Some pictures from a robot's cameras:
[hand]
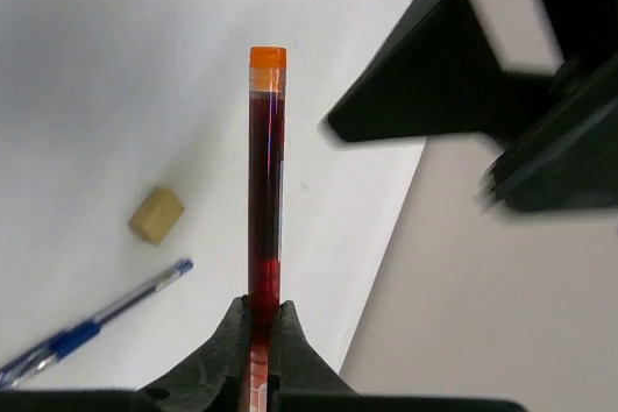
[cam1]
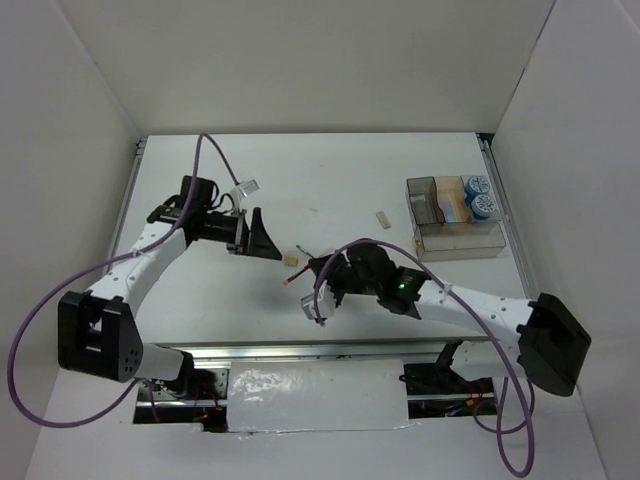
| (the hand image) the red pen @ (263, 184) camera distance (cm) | 13 |
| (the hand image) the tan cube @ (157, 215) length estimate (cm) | 4 |
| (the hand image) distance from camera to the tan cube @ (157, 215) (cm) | 29 |
